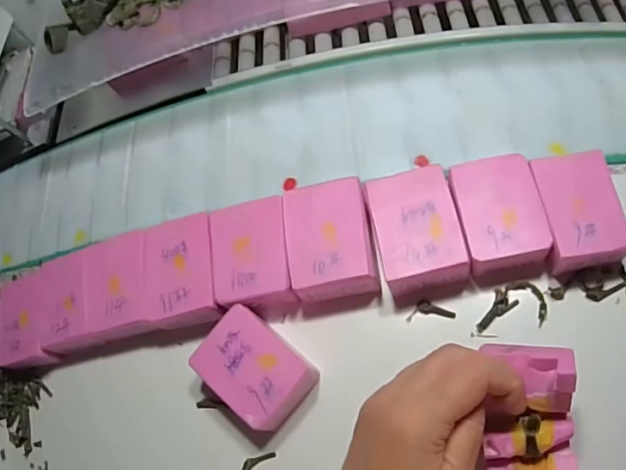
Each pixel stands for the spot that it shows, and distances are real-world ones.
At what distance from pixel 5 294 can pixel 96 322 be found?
0.390 feet

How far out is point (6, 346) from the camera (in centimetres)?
38.1

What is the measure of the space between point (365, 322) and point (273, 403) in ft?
0.27

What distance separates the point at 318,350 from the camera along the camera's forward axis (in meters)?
0.34

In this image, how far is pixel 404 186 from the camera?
0.34 m

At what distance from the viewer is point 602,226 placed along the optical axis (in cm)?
29.2

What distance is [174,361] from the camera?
372 millimetres

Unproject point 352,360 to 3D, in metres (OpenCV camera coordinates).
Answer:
(0.025, 0.081, 0.334)

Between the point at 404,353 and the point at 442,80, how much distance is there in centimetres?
20.9

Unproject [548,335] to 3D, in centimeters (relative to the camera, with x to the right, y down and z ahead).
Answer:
(14.9, 6.0, 30.5)

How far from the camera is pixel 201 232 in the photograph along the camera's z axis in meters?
0.36

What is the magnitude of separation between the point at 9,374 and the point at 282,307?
0.26 m

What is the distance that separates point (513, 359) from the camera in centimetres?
25.3

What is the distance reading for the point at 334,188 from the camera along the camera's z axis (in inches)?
13.69

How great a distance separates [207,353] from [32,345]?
165 mm

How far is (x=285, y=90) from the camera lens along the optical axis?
421 millimetres

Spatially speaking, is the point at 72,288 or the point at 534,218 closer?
the point at 534,218

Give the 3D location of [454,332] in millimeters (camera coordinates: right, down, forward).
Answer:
(91, 61, 326)

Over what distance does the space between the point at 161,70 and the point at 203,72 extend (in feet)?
0.15
